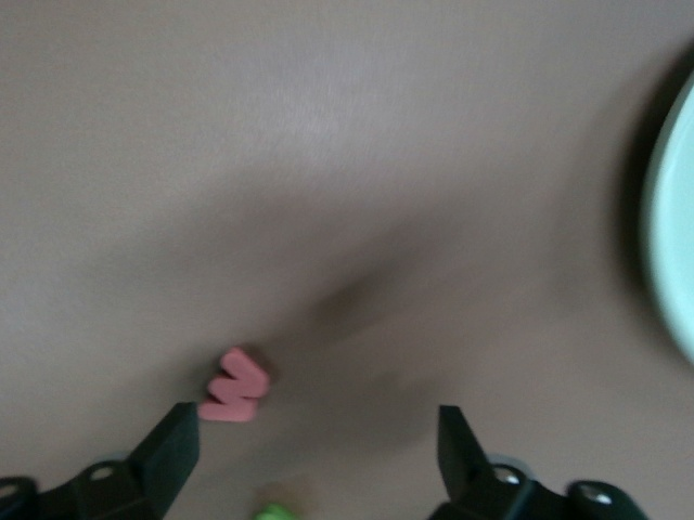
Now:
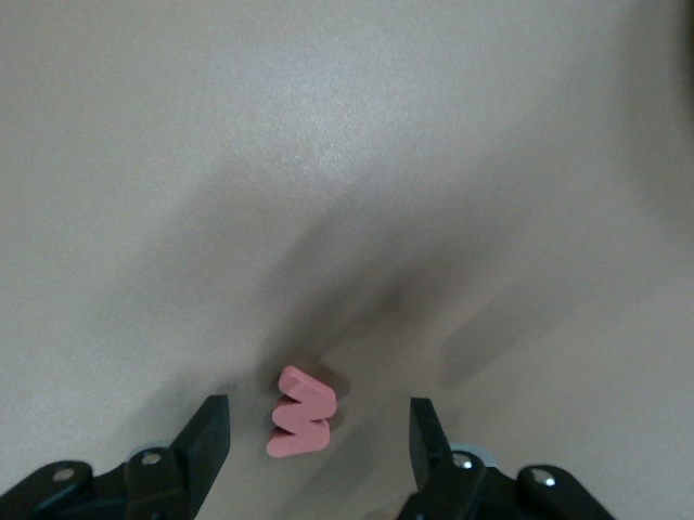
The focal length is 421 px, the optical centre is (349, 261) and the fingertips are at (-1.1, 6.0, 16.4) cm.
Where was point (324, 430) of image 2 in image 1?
[252, 406]
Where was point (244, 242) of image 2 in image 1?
[226, 235]
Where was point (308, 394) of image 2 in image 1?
[244, 374]
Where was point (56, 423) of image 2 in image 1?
[20, 345]
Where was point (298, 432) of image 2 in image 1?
[229, 403]
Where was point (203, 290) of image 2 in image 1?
[180, 267]
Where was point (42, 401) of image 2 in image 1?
[13, 322]
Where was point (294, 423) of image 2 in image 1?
[227, 394]
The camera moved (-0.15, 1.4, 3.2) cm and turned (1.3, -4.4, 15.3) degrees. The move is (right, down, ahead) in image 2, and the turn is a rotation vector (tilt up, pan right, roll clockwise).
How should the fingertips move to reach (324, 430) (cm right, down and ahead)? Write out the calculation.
Same point in image 1: (252, 406)
Lens distortion: small
Without the rotation = (252, 406) rotated by (-1.3, 4.4, -15.3) degrees = (327, 431)
Disparity in x = 327 - 324 = 3 px, too small to triangulate
Depth by eye ≈ 16.6 cm
Right of the camera = (x - centre x) × depth / focal length = (324 - 349) × 16.6 / 421 = -1.0 cm
Down from the camera = (y - centre y) × depth / focal length = (430 - 261) × 16.6 / 421 = 6.7 cm
Offset = (right, down, depth) - fingertips = (-1.0, 6.7, 16.6) - (-1.1, 6.0, 16.4) = (0.1, 0.7, 0.2) cm
Between the fingers? yes
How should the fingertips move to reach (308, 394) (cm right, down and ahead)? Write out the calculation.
Same point in image 1: (244, 374)
Lens distortion: small
Without the rotation = (244, 374) rotated by (-1.3, 4.4, -15.3) degrees = (311, 402)
Disparity in y = 402 - 394 = 8 px, too small to triangulate
Depth by eye ≈ 16.3 cm
Right of the camera = (x - centre x) × depth / focal length = (308 - 349) × 16.3 / 421 = -1.6 cm
Down from the camera = (y - centre y) × depth / focal length = (394 - 261) × 16.3 / 421 = 5.1 cm
Offset = (right, down, depth) - fingertips = (-1.6, 5.1, 16.3) - (-1.1, 6.0, 16.4) = (-0.5, -0.9, -0.1) cm
Between the fingers? yes
